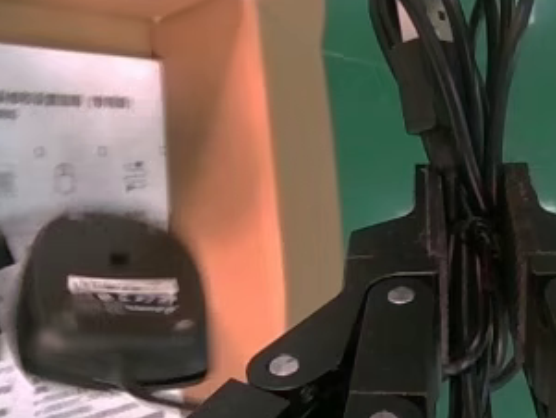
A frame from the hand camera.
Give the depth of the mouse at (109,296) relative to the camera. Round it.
12in

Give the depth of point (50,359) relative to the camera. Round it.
11in

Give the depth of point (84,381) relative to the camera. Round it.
12in

